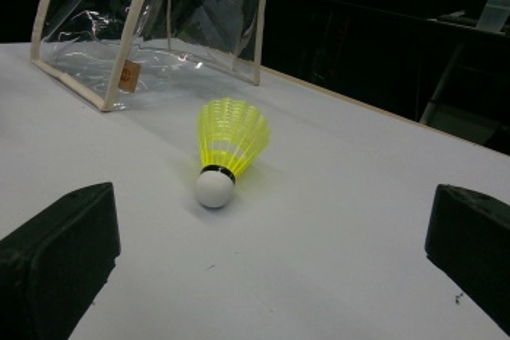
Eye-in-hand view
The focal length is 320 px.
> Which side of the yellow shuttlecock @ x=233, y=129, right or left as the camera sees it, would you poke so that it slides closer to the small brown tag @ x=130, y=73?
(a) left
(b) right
b
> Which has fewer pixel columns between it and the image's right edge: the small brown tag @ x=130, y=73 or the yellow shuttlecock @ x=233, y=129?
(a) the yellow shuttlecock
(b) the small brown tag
a
